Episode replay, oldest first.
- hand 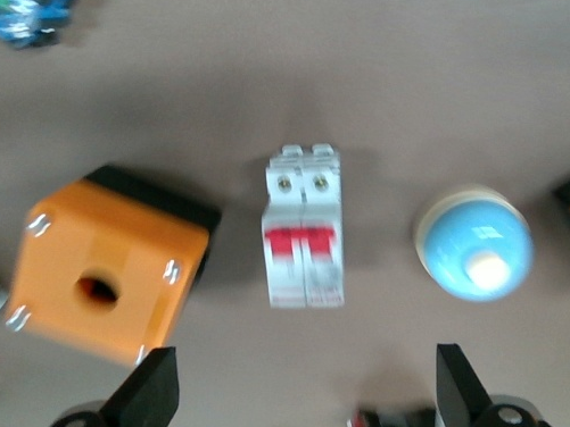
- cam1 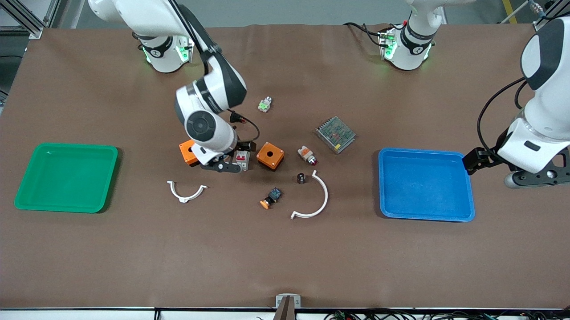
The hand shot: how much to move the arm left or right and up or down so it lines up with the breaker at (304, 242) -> 3 millimetres left, then 34 millimetres up
